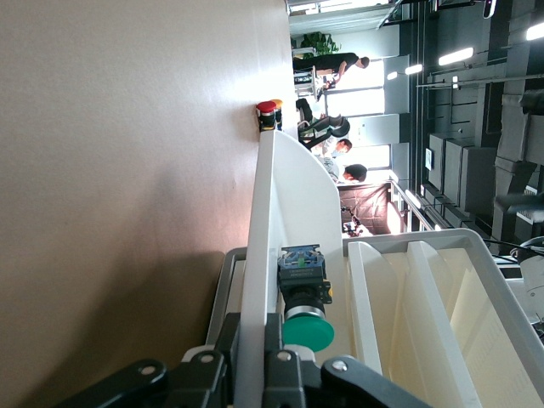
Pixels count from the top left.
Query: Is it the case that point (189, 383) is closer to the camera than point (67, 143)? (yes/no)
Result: Yes
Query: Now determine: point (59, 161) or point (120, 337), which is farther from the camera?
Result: Point (120, 337)
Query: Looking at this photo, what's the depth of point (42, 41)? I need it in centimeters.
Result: 15.4 cm
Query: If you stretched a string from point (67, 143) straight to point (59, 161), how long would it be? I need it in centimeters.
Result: 1.1 cm
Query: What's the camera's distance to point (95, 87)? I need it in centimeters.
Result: 18.8 cm
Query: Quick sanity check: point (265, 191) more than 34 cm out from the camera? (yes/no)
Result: No
